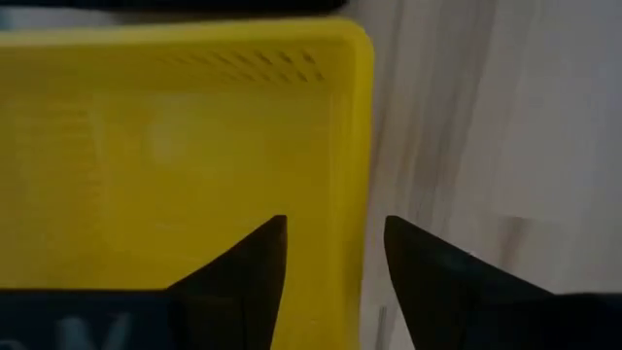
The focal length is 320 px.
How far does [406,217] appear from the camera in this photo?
0.190m

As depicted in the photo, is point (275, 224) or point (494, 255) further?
point (494, 255)

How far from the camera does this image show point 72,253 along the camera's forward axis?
0.198 metres

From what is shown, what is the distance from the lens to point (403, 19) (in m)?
0.167

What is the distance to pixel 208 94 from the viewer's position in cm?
18.4

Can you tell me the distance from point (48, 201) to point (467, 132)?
0.822 feet

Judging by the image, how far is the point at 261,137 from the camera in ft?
0.611

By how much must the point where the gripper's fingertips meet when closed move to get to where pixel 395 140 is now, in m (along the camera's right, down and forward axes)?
(0.037, -0.040, 0.071)

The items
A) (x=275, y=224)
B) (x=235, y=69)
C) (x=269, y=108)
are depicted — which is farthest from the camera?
(x=269, y=108)

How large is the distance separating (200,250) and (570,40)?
0.240 m

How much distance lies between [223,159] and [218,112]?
0.029 metres

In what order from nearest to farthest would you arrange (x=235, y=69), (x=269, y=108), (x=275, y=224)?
1. (x=275, y=224)
2. (x=235, y=69)
3. (x=269, y=108)

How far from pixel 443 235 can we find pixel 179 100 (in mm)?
178

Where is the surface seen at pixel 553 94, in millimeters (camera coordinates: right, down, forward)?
(124, -43, 161)

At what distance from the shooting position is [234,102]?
0.601ft

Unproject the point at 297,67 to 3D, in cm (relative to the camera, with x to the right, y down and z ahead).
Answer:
(-0.7, -5.0, 14.3)

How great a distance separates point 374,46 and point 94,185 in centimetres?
19.7

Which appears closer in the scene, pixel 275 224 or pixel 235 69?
pixel 275 224

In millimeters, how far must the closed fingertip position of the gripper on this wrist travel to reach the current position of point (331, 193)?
79

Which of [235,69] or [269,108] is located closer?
[235,69]

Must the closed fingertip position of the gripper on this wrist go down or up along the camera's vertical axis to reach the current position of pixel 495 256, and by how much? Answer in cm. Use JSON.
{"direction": "down", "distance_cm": 2.7}

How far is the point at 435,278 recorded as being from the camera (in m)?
0.073

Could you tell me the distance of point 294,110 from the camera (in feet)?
0.588

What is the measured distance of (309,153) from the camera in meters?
0.184

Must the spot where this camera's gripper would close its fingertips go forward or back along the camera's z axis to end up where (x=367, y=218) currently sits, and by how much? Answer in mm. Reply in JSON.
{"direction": "forward", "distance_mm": 85}

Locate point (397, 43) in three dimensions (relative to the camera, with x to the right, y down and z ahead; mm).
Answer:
(46, -73, 169)

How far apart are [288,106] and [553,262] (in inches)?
7.00
